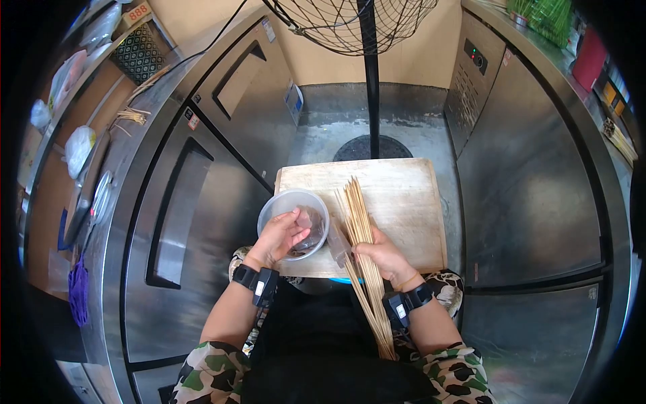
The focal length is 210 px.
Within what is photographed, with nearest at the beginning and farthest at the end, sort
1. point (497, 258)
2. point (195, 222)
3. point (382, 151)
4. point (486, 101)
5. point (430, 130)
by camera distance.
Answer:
point (195, 222) < point (497, 258) < point (486, 101) < point (382, 151) < point (430, 130)

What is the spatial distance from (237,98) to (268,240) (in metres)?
0.422

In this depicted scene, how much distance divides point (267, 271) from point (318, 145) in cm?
94.5

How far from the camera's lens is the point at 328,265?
52.1 cm

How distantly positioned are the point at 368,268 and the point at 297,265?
227 millimetres

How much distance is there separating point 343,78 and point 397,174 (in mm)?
675

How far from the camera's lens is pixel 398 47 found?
687mm

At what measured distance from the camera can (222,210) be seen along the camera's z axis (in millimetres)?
508

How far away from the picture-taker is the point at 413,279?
0.328 meters

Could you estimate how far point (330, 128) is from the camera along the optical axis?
3.891 feet

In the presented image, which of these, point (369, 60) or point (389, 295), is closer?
point (389, 295)

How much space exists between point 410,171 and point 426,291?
1.225 feet

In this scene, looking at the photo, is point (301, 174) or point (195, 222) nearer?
point (195, 222)

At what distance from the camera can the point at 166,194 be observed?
0.308 meters

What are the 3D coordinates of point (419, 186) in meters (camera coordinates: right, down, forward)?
(0.252, -0.058, 0.558)

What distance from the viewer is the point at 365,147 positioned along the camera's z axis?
1.038 m

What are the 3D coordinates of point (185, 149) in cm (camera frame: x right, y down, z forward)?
(-30.7, -12.1, 34.6)

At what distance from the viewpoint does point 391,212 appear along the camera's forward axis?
54.5 cm

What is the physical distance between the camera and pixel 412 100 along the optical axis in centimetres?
100.7

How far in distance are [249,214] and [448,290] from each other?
607 millimetres

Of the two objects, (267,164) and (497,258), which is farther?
(267,164)

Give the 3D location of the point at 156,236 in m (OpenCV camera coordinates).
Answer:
(-0.332, 0.055, 0.286)

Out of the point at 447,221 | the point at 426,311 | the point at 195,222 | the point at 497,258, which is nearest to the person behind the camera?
the point at 426,311
